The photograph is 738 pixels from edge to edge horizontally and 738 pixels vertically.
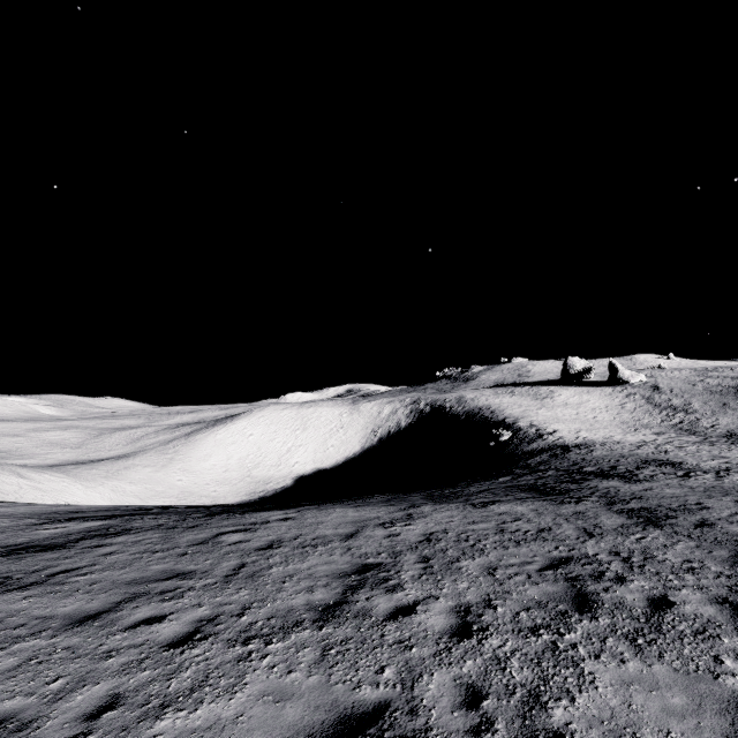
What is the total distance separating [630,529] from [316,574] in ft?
26.8

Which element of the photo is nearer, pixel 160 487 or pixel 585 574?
pixel 585 574

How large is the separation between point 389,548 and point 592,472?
20767mm

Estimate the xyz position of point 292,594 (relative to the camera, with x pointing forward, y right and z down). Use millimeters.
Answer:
(6766, -1406, 4133)

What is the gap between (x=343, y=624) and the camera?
18.6ft

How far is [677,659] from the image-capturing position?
4559mm

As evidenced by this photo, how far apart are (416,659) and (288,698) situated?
5.37 ft

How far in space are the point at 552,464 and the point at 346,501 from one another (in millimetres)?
21105

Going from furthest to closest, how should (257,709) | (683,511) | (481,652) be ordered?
(683,511), (481,652), (257,709)

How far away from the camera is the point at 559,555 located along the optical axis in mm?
8094

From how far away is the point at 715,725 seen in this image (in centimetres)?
358

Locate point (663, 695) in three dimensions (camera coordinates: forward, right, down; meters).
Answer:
(3.98, 3.18, 3.52)

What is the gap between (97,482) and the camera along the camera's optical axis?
69.6m

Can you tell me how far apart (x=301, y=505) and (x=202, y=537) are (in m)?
6.09

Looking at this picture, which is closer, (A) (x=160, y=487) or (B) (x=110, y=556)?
(B) (x=110, y=556)

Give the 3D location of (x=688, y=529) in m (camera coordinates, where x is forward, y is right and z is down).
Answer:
(9.45, 8.20, 4.12)

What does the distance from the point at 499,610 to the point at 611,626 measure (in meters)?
1.52

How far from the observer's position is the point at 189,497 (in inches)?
2928

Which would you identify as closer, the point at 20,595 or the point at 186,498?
the point at 20,595

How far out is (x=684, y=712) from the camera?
3756 millimetres

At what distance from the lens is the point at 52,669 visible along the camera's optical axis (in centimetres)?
488

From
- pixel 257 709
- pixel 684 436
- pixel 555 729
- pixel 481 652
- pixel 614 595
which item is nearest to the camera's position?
pixel 555 729

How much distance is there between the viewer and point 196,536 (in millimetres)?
10742
